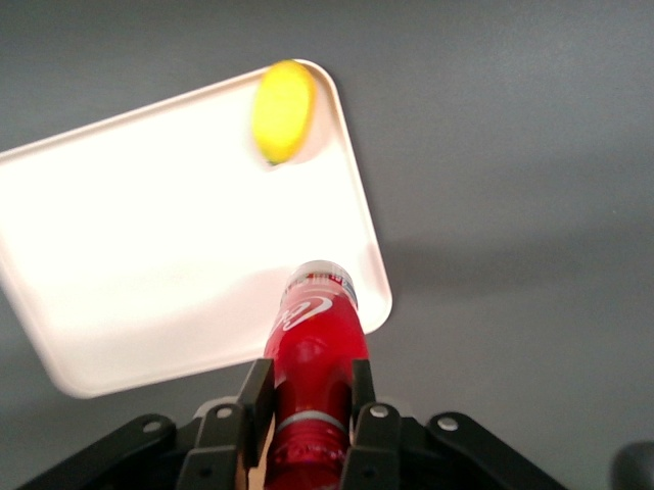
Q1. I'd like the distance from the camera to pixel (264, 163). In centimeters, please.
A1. 35.1 centimeters

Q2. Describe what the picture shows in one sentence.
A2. A black gripper holds a red bottle over the edge of a pale tray with a yellow, lemon-like object on it, all on a grey surface.

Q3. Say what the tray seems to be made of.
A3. Smooth plastic

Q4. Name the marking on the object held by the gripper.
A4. White curving script

